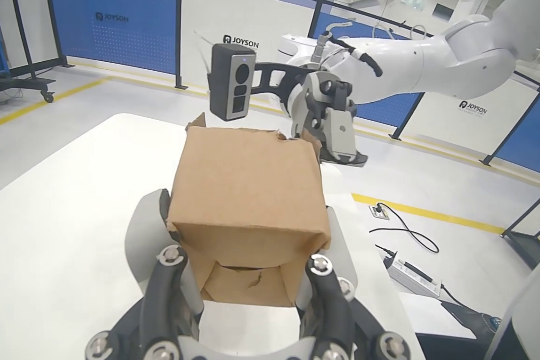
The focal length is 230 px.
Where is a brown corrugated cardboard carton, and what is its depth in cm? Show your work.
Position in the image: (249, 215)
Edge pixels: (171, 199), (329, 235)
Size in pixels = sqrt((329 - 171)^2 + (235 - 199)^2) = 162 px
Actual size ≈ 7.0 cm
Distance = focal length * actual size / size in pixels = 230 * 7.0 / 162 = 9.9 cm
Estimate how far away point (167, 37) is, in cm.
249.2
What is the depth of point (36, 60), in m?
2.349
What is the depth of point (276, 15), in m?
2.272
